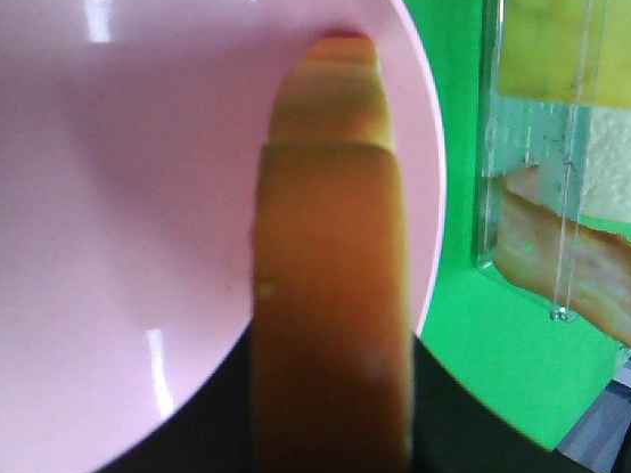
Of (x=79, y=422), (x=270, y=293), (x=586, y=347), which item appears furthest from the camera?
(x=586, y=347)

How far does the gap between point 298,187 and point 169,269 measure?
10.4cm

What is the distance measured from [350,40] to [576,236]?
14.1cm

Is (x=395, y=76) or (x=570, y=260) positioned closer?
(x=395, y=76)

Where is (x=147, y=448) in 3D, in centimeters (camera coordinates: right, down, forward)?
(-2.0, 2.6, 7.1)

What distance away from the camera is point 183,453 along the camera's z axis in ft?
0.230

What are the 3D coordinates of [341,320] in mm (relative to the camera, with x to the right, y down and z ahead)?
(3, 9, 63)

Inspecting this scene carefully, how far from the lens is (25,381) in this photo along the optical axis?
5.68 inches

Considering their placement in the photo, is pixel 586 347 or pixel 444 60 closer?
pixel 444 60

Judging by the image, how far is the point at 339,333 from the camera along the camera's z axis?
0.063 m

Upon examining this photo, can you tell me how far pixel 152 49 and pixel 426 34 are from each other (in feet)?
0.387

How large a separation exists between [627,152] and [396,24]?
0.209 metres

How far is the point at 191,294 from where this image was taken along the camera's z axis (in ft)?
0.558

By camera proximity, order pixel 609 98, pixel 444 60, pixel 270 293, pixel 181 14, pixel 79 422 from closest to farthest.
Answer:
pixel 270 293, pixel 181 14, pixel 79 422, pixel 609 98, pixel 444 60

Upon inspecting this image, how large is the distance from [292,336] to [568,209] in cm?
20.0

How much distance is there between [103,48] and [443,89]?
0.479 ft

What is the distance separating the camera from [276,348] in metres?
0.064

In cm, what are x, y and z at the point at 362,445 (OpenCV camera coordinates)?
(0.5, 2.3, 6.4)

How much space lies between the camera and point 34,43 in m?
0.118

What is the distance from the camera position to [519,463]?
0.066m

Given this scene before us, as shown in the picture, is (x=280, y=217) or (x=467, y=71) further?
(x=467, y=71)

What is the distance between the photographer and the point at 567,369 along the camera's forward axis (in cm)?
44.3

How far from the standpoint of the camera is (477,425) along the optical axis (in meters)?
0.076
